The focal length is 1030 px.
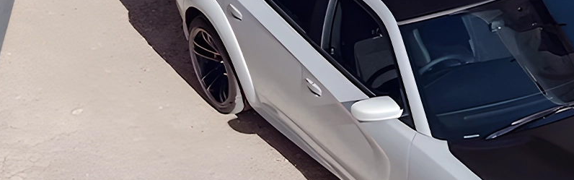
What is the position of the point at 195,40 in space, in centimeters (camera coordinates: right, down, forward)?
(-55, -30, 638)

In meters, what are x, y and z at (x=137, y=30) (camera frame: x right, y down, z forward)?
(-1.03, -0.41, 7.33)

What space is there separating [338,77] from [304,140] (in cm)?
65

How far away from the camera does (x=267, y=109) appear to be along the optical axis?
19.2 ft

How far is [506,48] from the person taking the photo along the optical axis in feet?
15.7

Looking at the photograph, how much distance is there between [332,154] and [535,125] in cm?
118

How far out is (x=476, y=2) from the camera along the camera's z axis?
4845mm

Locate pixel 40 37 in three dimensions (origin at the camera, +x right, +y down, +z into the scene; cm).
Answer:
(-167, -35, 723)

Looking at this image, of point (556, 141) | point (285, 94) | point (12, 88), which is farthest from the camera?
point (12, 88)

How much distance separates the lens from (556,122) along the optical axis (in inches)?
180

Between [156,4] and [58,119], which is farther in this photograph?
[156,4]

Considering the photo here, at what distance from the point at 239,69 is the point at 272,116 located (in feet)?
1.07

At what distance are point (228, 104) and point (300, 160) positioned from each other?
58 centimetres

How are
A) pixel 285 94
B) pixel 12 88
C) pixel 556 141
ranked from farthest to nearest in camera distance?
pixel 12 88 → pixel 285 94 → pixel 556 141

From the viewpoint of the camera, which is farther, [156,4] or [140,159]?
[156,4]

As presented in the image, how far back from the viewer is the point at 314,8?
5.28 m

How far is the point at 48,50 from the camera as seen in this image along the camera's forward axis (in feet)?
23.3

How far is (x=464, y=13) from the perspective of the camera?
482 cm

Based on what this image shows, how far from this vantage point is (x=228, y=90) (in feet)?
20.4

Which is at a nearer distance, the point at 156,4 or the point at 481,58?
the point at 481,58

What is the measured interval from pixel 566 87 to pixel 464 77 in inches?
19.2

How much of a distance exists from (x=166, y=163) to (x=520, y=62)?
2317 mm

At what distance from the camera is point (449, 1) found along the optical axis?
486 cm
